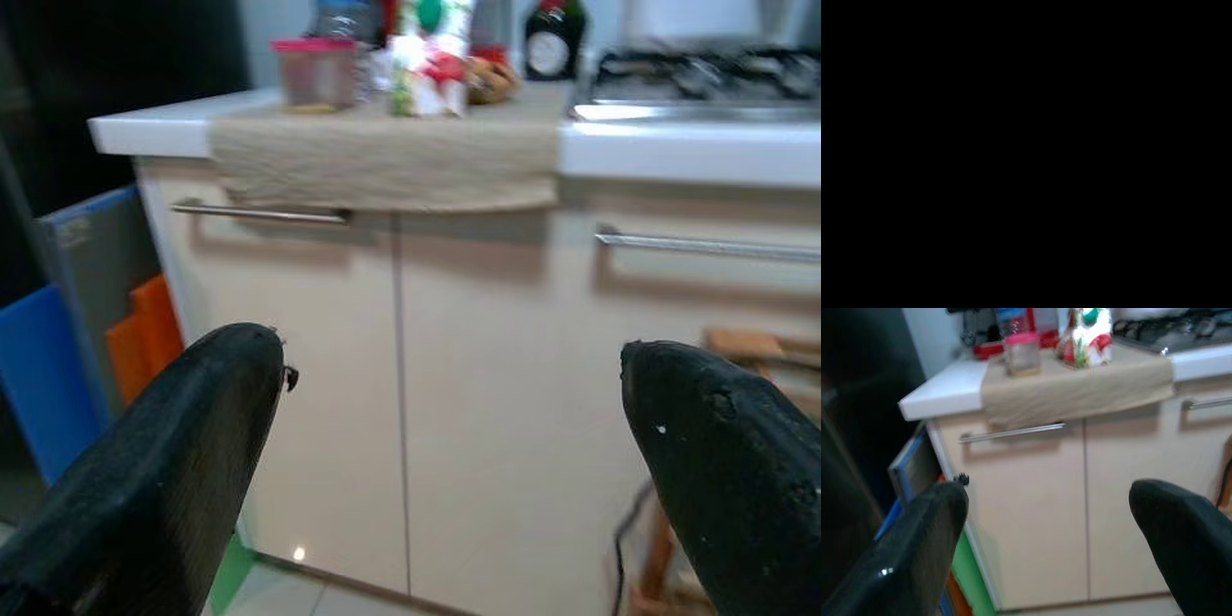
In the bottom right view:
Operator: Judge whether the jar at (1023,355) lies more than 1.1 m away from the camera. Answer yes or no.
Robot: no
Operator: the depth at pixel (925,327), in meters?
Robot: approx. 0.896 m
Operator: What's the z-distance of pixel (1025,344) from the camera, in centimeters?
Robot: approx. 45.7 cm
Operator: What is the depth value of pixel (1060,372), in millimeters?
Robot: approx. 476 mm
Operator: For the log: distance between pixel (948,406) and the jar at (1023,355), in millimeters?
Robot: approx. 166 mm
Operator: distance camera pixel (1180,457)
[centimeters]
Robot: approx. 55.3 cm
